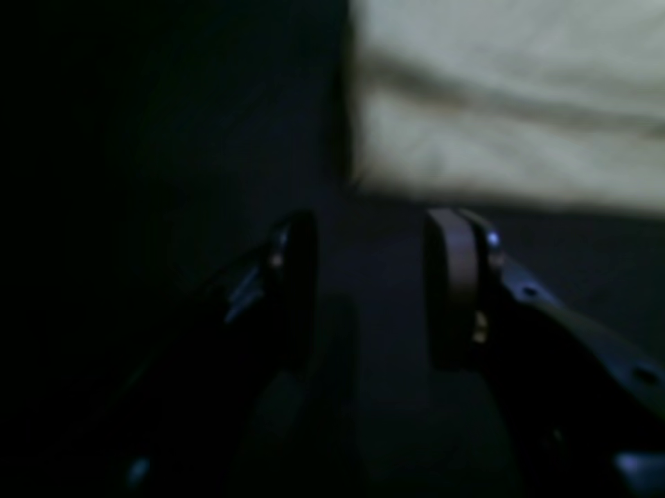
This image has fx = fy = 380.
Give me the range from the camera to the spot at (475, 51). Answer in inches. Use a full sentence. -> From the viewpoint of this photo, the spot at (475, 51) is 8.4 in away.
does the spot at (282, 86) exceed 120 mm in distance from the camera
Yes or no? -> Yes
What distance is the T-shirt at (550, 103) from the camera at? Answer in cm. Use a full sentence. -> The camera is separated from the T-shirt at (550, 103) by 20.9 cm.
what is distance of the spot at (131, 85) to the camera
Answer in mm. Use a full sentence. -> In this image, the depth of the spot at (131, 85) is roughly 194 mm.
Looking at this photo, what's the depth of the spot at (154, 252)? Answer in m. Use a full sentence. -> From where the picture was taken, the spot at (154, 252) is about 0.175 m away.
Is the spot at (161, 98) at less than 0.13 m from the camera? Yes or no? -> No
